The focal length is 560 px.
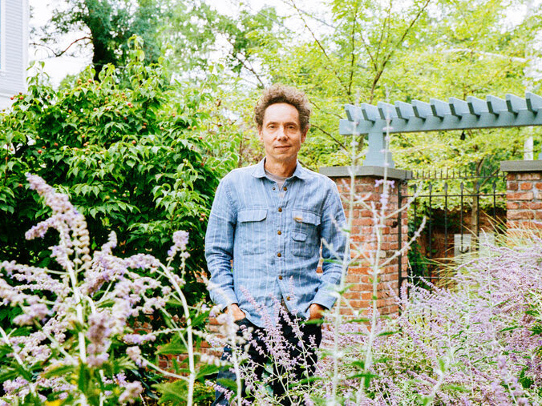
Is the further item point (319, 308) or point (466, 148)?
point (466, 148)

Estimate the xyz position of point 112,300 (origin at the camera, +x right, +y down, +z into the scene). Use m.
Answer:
(-0.29, 0.18, 1.03)

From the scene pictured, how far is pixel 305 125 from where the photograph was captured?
289cm

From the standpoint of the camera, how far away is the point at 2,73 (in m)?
14.8

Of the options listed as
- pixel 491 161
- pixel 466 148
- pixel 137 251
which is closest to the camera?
pixel 137 251

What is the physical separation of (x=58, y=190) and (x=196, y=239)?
3.28ft

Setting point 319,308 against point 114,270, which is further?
point 319,308

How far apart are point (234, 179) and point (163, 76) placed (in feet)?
5.80

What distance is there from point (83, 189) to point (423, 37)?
13.2 meters

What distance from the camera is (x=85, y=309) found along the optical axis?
3.27ft

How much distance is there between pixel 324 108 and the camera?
11.3 meters

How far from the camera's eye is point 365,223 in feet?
18.2

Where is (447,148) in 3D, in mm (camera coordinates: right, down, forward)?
(3766, -1162, 12126)

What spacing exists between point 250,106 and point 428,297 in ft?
30.3

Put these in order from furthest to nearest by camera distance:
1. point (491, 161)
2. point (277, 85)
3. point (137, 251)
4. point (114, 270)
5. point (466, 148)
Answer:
point (491, 161), point (466, 148), point (137, 251), point (277, 85), point (114, 270)

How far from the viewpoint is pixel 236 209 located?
9.27 ft

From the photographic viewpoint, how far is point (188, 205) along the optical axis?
375 centimetres

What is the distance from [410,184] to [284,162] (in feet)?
20.2

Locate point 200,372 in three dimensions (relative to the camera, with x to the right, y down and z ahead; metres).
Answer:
(-0.13, 0.32, 1.06)

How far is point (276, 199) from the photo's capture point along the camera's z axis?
282cm

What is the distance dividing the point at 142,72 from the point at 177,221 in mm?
1286

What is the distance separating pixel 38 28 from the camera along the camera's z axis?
17.8m

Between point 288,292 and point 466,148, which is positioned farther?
point 466,148
